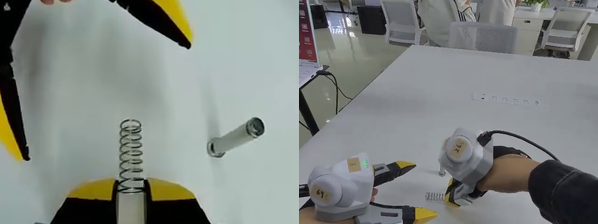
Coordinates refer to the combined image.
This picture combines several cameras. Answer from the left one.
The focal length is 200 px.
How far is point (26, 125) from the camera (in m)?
0.154
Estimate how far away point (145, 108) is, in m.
0.161
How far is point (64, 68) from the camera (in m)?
0.179
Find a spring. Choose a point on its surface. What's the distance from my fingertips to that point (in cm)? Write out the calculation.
Where the fingertips would meet: pixel (130, 184), depth ≈ 12.5 cm
Spring: pixel (131, 146), depth ≈ 14.7 cm
Forward = object depth - fingertip depth = 14.7 - 12.5 = 2.2 cm
Right of the fingertips ≈ 0.1 cm
Down from the fingertips ≈ -2.2 cm
Distance = √(forward² + right² + down²) = √(2.2² + 0.1² + (-2.2)²) = 3.1 cm
